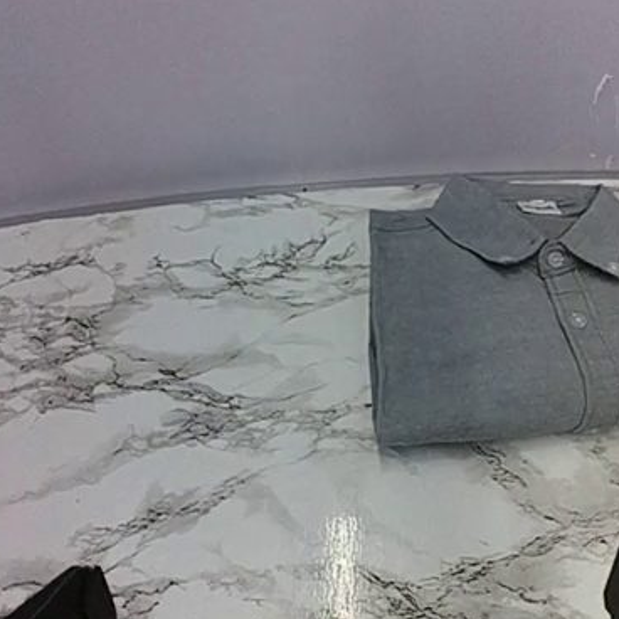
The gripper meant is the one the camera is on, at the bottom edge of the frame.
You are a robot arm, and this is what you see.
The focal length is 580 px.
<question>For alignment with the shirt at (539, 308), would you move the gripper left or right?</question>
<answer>Right for the shirt at (539, 308).</answer>
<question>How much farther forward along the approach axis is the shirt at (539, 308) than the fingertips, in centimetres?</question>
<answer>That'd be 27.0cm.</answer>
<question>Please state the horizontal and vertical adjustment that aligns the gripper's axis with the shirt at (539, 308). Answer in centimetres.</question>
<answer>It's 12.9cm right and 7.2cm down in the gripper's frame.</answer>
